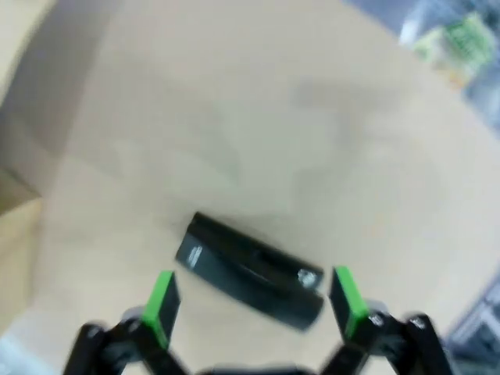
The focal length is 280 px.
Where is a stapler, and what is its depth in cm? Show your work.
Location: (250, 269)
Endpoints: (182, 240), (322, 305)
Apparent size = sqrt((322 - 182)^2 + (305 - 240)^2) = 154 px
Physical size ≈ 10.8 cm
Distance = focal length * physical size / apparent size = 280 * 10.8 / 154 = 19.6 cm
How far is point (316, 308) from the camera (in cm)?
18.1
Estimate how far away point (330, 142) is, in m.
0.205
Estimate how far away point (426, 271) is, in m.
0.233
